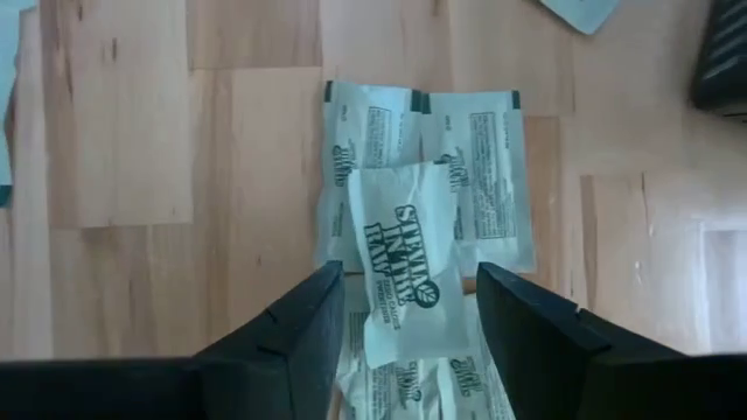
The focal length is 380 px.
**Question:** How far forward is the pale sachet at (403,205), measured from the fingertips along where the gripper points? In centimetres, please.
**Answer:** 2.0

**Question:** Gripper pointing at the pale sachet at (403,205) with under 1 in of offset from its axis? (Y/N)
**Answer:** Y

